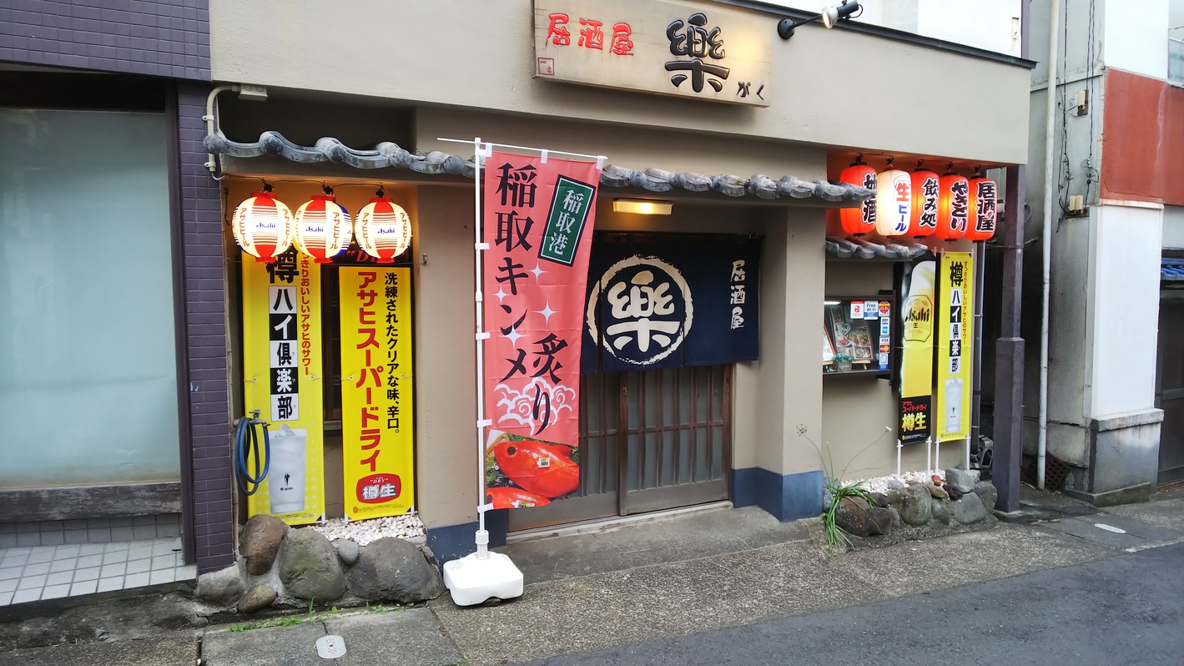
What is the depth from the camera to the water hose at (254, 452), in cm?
320.0
